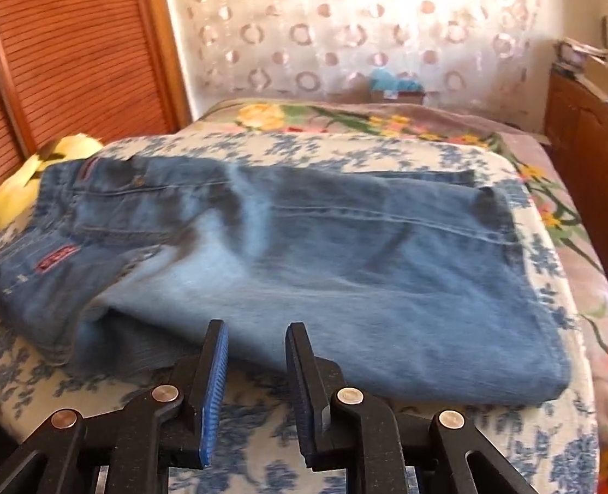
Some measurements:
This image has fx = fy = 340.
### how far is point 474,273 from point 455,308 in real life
0.056 m.

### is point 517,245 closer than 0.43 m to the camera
Yes.

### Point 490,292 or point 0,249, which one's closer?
Point 490,292.

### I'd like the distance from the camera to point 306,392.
0.081 m.

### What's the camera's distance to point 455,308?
0.192 m.

